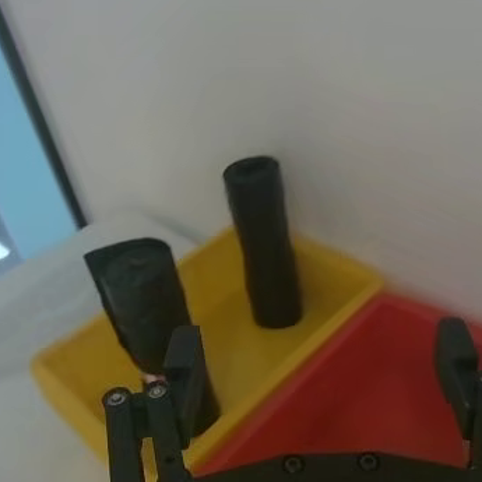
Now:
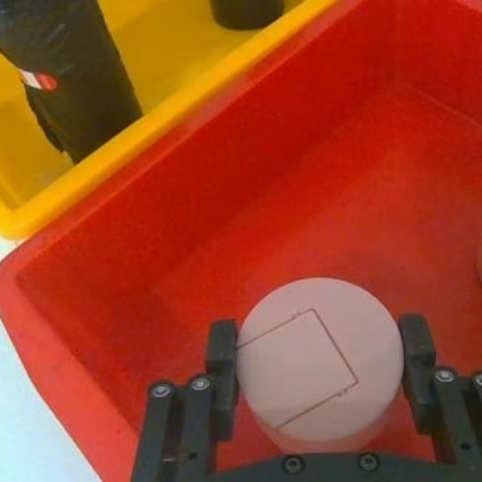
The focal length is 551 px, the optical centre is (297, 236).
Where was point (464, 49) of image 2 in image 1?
[431, 347]
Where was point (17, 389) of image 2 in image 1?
out of view
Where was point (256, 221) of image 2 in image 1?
hidden
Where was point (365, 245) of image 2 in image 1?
out of view
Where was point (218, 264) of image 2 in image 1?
out of view
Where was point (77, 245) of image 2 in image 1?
out of view
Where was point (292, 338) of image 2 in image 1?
out of view
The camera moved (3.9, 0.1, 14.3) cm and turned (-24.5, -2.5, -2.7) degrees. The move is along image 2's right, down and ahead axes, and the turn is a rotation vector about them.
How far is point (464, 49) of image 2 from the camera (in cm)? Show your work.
In image 1: (431, 347)
Lens distortion: small
Corrected for the turn = (431, 347) rotated by (24.5, 2.5, 2.7) degrees = (458, 115)
Parallax in y = 115 - 49 = 66 px
Pixels from centre = 115 - 236 = -121 px
Depth = (focal length * move down - pixels from centre * move ahead) / parallax = (551 * 0.1 - (-121) * 14.3) / 66 = (55.1 - (-1730.3)) / 66 = 1785.4 / 66 = 27.1 cm
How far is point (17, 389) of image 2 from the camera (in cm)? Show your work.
In image 1: out of view, so can't triangulate
Estimated depth ≈ 25.8 cm
